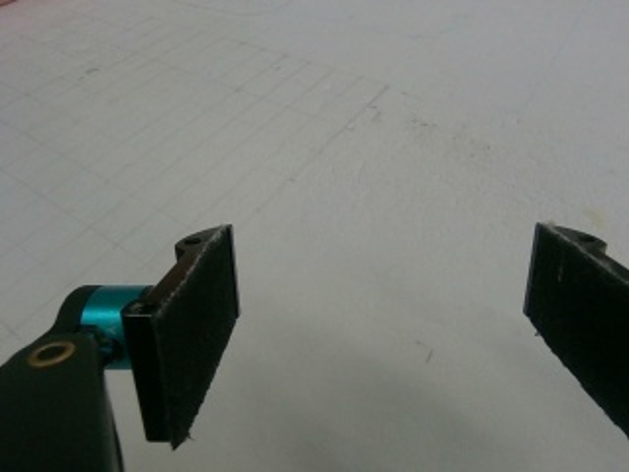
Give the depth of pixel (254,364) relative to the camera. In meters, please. 0.147 meters.
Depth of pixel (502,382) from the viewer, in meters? 0.134 meters.
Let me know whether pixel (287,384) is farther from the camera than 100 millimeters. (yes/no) Yes.
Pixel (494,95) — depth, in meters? 0.237 meters.
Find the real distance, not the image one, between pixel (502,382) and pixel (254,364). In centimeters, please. 8.2 centimeters.
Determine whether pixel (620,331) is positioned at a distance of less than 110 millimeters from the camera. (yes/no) Yes.
